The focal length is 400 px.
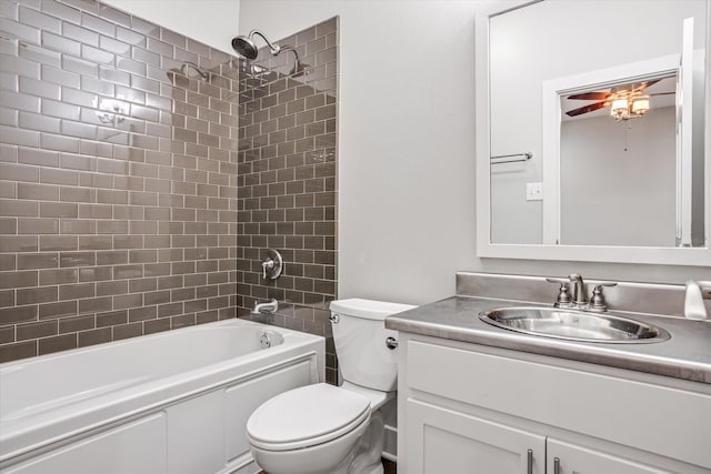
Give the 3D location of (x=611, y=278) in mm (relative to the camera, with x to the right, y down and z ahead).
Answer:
(940, 151, 1480)

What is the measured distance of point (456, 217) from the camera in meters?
1.83

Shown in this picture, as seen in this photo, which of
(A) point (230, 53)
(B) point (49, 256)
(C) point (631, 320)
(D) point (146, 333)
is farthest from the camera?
(A) point (230, 53)

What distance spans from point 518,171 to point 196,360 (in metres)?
2.04

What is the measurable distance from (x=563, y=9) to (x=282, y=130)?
1.57m

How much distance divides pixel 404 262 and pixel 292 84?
129 centimetres

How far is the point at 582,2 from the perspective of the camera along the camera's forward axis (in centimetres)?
153

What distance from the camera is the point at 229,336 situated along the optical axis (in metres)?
2.52

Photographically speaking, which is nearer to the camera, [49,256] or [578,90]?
[578,90]

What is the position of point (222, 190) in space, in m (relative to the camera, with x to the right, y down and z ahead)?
(-0.88, -0.31, 2.68)

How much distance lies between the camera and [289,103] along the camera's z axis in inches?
96.5

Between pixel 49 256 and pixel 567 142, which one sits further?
pixel 49 256

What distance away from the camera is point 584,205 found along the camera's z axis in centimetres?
151

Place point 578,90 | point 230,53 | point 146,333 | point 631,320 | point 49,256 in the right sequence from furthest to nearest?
point 230,53 → point 146,333 → point 49,256 → point 578,90 → point 631,320

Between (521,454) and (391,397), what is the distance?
0.78 metres

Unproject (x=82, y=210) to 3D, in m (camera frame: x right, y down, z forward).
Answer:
(-1.37, -0.13, 2.02)

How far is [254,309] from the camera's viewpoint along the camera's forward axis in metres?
2.36

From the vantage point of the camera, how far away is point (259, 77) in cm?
263

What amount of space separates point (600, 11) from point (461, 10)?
1.86 feet

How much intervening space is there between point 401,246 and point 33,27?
78.5 inches

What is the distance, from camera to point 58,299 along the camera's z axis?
1947 millimetres

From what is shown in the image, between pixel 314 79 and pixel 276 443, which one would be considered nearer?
pixel 276 443

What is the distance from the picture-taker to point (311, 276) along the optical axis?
2348 millimetres
